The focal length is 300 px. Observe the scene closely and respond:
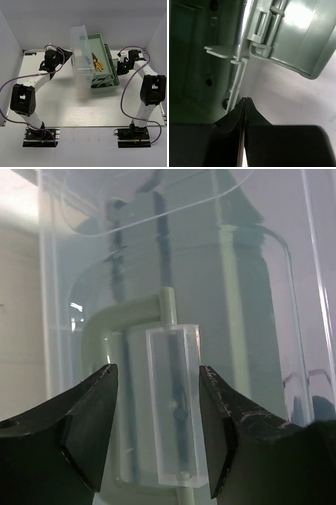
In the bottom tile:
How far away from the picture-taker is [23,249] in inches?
13.44

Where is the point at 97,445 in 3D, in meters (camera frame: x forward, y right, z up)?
(0.111, -0.026, -0.041)

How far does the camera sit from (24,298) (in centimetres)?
33.5

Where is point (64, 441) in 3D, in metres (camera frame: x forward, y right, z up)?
(0.076, -0.027, -0.027)

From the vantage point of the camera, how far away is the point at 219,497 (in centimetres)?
8.9

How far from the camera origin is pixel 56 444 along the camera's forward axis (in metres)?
0.071

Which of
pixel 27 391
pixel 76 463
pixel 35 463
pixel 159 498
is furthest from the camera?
pixel 27 391

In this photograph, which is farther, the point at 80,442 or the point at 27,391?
the point at 27,391

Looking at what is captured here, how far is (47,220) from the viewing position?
371 mm

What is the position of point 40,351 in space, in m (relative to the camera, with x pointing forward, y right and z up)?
(0.344, -0.149, -0.017)

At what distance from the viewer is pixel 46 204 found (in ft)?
1.217

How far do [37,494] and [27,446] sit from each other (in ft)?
0.053

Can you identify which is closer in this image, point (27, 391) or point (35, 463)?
point (35, 463)

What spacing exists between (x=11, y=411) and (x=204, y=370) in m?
0.258

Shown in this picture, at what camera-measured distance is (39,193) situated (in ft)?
1.205

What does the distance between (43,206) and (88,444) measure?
36.2 centimetres

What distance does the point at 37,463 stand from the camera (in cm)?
6.1

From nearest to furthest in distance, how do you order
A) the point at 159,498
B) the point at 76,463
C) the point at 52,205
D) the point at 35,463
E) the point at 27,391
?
the point at 35,463
the point at 76,463
the point at 159,498
the point at 27,391
the point at 52,205

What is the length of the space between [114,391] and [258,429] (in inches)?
3.43

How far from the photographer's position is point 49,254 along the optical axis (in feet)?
1.208

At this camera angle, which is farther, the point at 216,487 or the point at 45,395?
the point at 45,395

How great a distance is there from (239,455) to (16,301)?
32.8 centimetres

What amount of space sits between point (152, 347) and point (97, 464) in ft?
0.166
